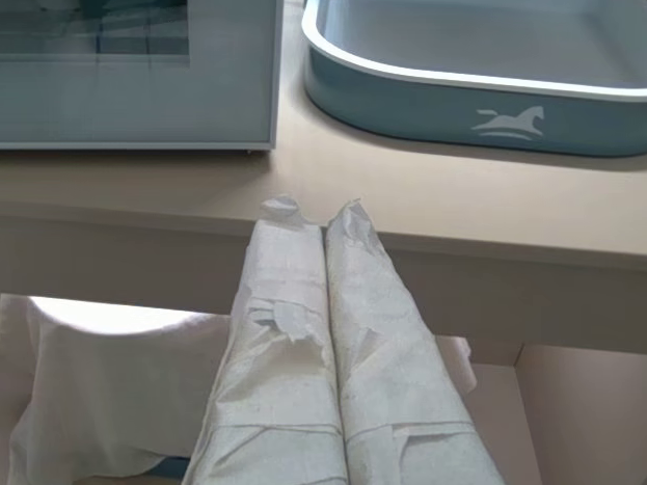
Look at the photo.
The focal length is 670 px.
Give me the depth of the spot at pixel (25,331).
79.4 cm.

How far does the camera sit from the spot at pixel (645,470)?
67.1 cm.

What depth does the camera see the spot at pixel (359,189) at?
51.1 cm.

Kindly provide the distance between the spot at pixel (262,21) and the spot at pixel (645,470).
55.4 cm.

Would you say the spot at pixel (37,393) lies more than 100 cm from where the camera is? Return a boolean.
False

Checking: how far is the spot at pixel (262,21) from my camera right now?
46.0 cm.

